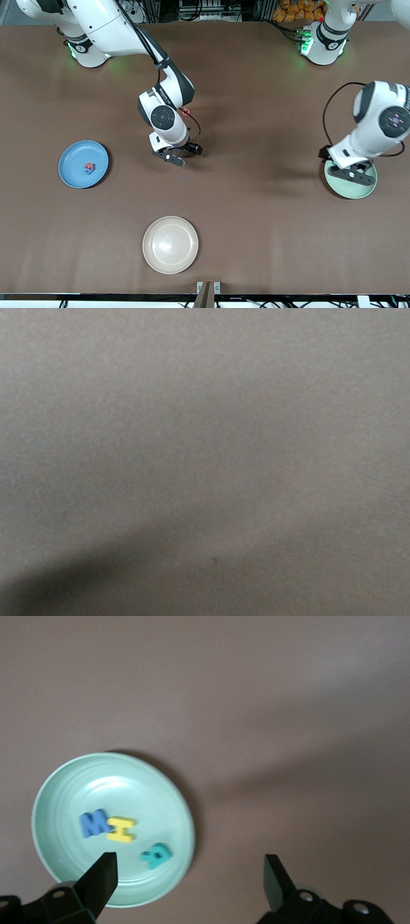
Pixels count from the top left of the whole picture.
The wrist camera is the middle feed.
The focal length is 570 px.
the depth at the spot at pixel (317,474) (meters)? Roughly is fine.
0.14 m or so.
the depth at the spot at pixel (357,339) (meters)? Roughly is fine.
0.13 m or so.
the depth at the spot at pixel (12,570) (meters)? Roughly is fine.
0.14 m or so.
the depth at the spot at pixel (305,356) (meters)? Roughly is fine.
0.13 m or so.
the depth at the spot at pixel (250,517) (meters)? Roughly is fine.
0.14 m or so.
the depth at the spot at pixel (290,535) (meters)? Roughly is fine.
0.14 m or so.
